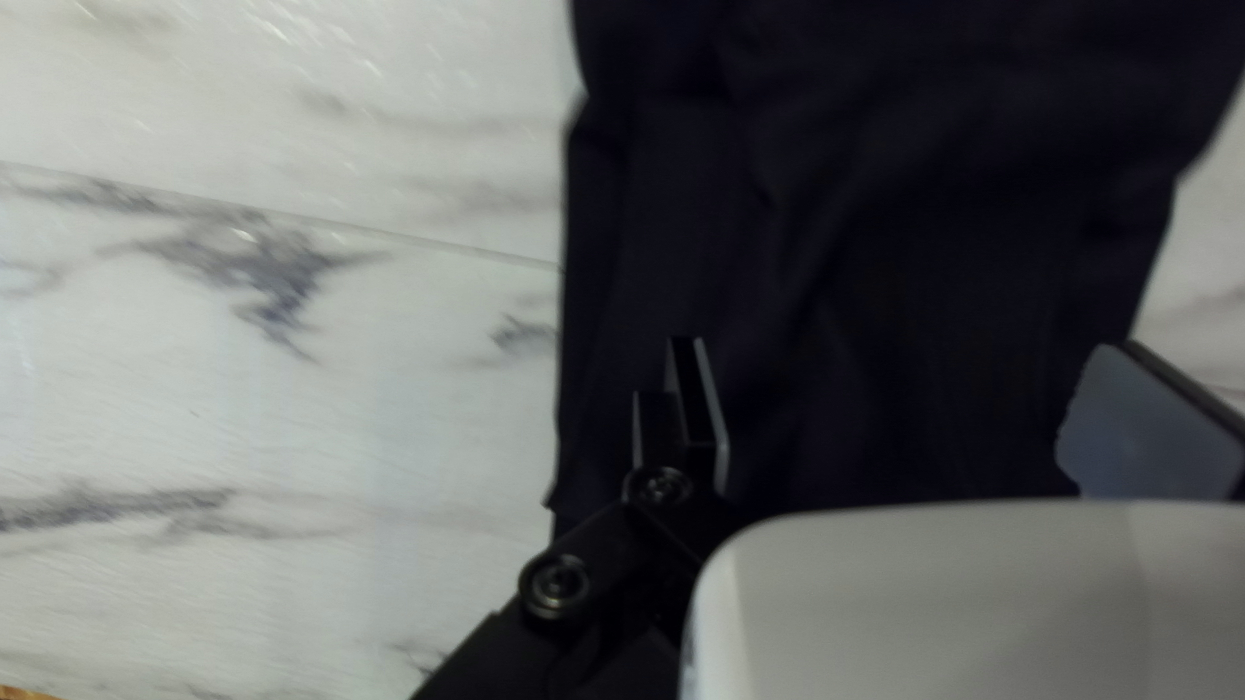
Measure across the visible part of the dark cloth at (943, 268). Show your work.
Physical span ≈ 18.4 cm
Opposite edges: (564, 268), (1150, 268)
Apparent span = 1150 - 564 = 586 px
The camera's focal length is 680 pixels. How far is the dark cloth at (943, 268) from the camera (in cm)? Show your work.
Depth = focal length * physical span / apparent span = 680 * 18.4 / 586 = 21.4 cm
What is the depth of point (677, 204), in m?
0.216
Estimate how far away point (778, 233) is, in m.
0.214
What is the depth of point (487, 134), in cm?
21.7
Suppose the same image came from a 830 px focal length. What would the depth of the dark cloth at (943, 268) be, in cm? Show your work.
Depth = focal length * physical span / apparent span = 830 * 18.4 / 586 = 26.1 cm
